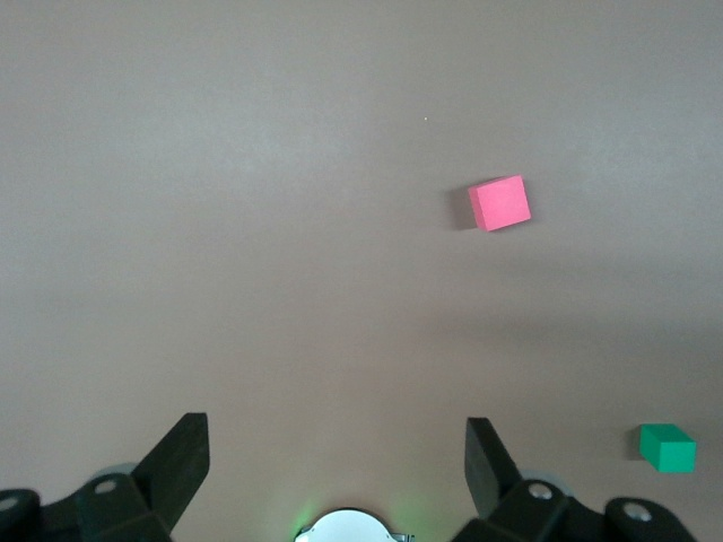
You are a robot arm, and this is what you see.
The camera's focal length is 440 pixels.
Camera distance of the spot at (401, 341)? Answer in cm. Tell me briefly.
Along the camera's viewing axis, the spot at (401, 341) is 67.5cm out.
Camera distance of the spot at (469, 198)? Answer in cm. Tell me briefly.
Along the camera's viewing axis, the spot at (469, 198) is 62.7cm out.
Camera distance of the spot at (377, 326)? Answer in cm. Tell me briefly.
Along the camera's viewing axis, the spot at (377, 326) is 67.3cm out.
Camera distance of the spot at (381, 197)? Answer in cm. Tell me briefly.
Along the camera's viewing axis, the spot at (381, 197) is 63.5cm out.
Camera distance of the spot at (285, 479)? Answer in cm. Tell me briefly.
Along the camera's viewing axis, the spot at (285, 479) is 73.4cm out.
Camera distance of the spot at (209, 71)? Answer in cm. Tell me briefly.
Along the camera's viewing axis, the spot at (209, 71) is 61.4cm out.
